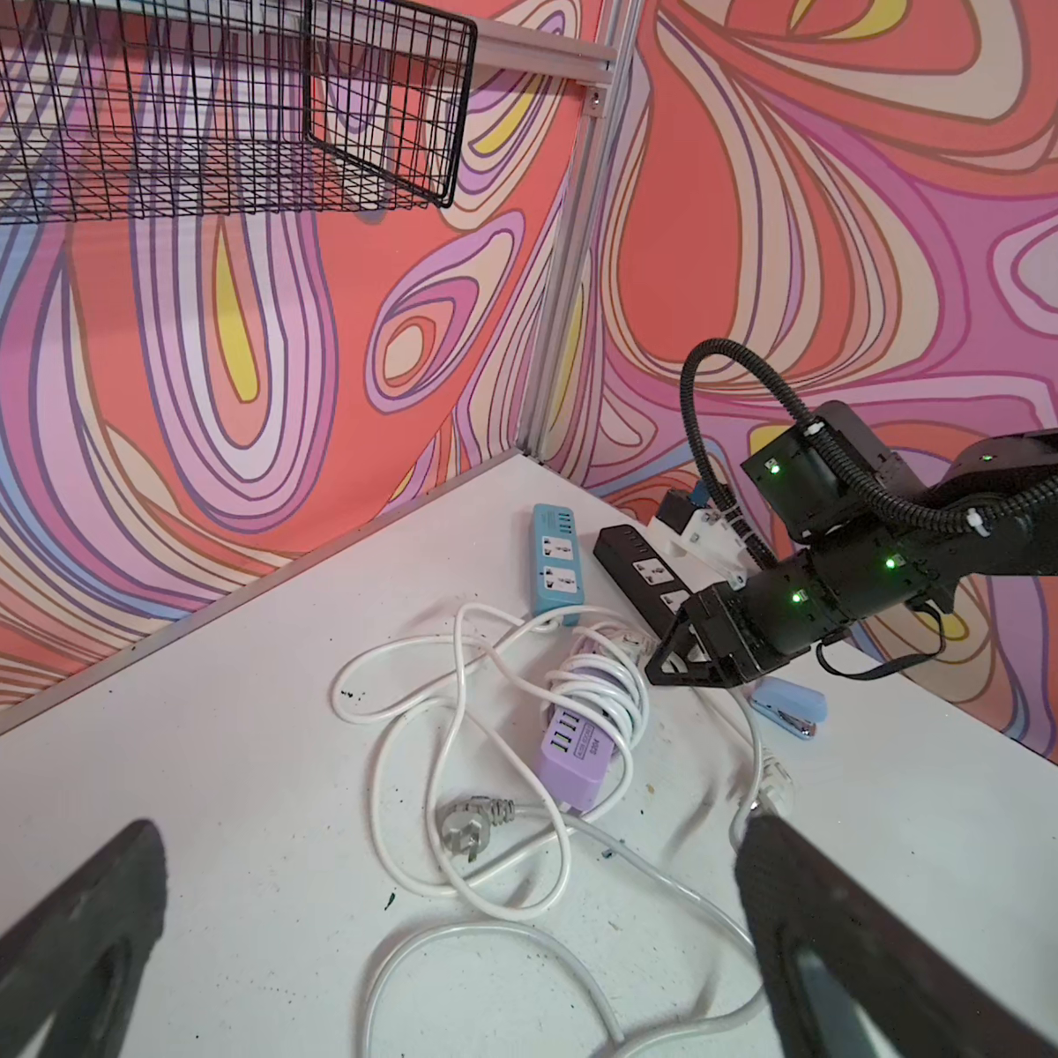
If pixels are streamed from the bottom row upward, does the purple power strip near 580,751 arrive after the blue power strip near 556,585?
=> no
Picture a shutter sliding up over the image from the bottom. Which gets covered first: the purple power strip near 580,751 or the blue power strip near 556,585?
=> the purple power strip
